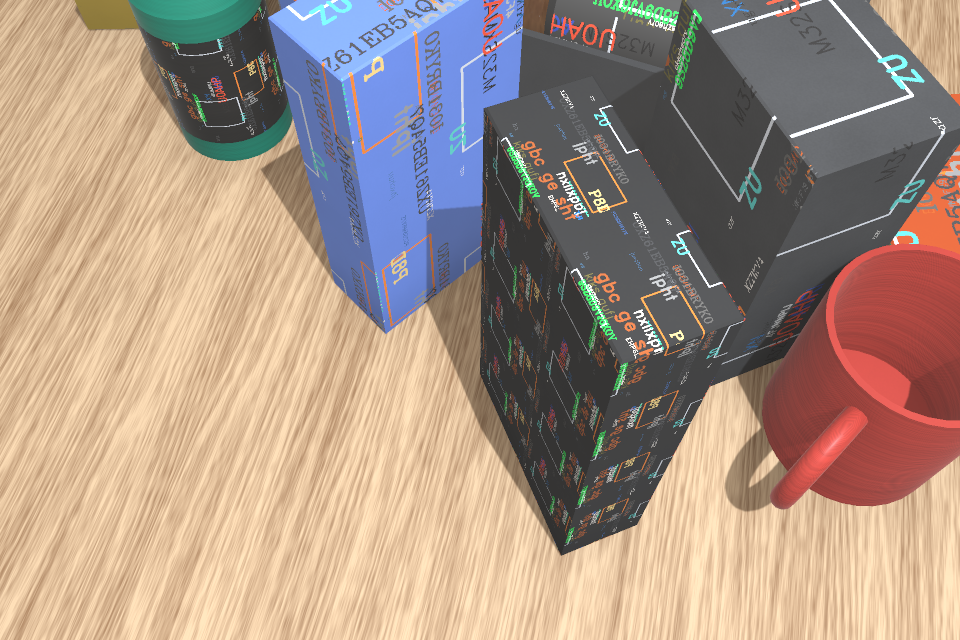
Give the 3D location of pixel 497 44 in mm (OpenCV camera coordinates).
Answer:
(7, -106, 351)

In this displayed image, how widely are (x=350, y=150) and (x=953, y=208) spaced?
0.28 m

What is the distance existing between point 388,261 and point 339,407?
7.8cm

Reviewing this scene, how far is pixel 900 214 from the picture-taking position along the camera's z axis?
0.35 m

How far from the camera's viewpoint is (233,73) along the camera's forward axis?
1.487 feet

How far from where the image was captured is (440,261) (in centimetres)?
44.1

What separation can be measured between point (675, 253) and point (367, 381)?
222 millimetres

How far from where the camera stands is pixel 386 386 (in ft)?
1.44

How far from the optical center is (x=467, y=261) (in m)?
0.46

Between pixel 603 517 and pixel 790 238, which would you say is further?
pixel 603 517

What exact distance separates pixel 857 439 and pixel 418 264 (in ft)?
0.67

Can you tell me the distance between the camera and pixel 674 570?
1.299 ft

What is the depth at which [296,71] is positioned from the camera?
325 mm

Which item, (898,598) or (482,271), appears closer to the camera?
(482,271)

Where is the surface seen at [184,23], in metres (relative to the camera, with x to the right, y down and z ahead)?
(-0.136, -0.137, 0.420)

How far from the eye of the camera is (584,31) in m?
0.49

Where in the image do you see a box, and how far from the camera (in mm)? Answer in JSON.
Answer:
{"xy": [590, 310], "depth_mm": 245}

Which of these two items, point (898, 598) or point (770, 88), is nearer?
point (770, 88)
